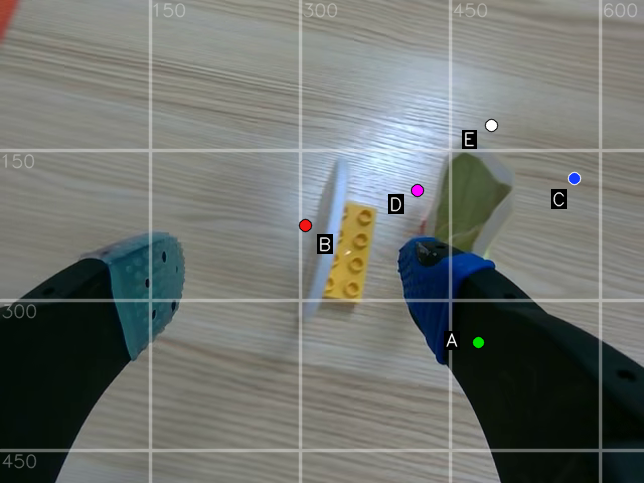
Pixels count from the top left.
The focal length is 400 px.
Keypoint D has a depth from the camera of 29.8 cm.
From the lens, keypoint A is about 9.7 cm away.
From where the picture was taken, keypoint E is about 31.4 cm away.
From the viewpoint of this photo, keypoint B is 28.6 cm away.
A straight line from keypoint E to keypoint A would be 26.4 cm long.
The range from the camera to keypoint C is 31.0 cm.
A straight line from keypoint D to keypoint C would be 13.0 cm long.
